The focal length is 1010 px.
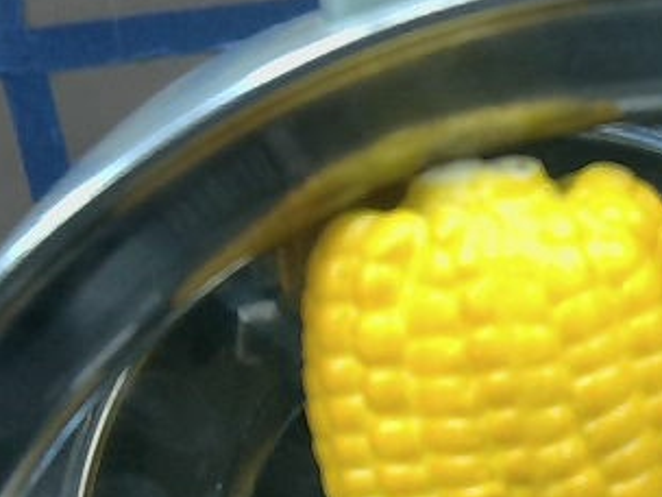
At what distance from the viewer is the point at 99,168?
0.116m

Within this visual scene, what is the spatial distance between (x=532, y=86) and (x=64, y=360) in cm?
6.3

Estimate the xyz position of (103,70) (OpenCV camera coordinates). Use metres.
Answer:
(-0.050, -0.039, 0.237)

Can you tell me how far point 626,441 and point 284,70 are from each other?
5.5cm

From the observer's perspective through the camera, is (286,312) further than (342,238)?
Yes

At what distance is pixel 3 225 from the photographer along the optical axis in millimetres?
243

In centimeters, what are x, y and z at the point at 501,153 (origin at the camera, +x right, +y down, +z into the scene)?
(2.1, -1.2, 12.5)

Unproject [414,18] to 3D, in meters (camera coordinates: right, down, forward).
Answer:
(0.009, -0.025, 0.112)

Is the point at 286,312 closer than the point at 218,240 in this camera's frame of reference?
No

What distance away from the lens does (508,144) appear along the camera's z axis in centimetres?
12.5

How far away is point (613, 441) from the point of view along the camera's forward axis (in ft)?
0.355

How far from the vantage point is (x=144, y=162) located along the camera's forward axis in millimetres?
114

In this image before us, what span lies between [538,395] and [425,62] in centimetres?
3.9

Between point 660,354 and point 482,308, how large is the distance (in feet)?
0.072

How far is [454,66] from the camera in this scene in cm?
11.6

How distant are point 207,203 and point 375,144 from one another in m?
0.020

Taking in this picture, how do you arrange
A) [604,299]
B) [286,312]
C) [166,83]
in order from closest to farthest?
[604,299] < [286,312] < [166,83]

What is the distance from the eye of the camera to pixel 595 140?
0.164 m

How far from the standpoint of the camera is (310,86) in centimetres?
11.3

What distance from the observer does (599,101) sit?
12.3cm

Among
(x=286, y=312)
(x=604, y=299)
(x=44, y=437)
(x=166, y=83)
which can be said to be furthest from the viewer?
(x=166, y=83)

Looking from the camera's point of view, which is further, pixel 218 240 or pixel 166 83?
pixel 166 83

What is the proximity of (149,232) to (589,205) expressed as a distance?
0.165 feet
